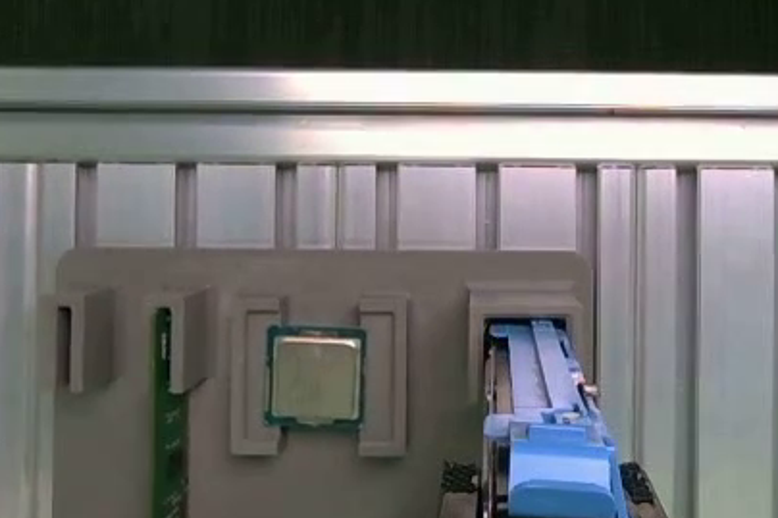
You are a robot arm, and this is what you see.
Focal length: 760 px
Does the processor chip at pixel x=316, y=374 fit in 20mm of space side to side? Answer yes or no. No
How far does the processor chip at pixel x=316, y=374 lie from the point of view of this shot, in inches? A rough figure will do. 11in
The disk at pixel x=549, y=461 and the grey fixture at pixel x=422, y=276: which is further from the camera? The grey fixture
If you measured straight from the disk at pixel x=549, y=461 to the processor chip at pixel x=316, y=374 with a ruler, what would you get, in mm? 166mm
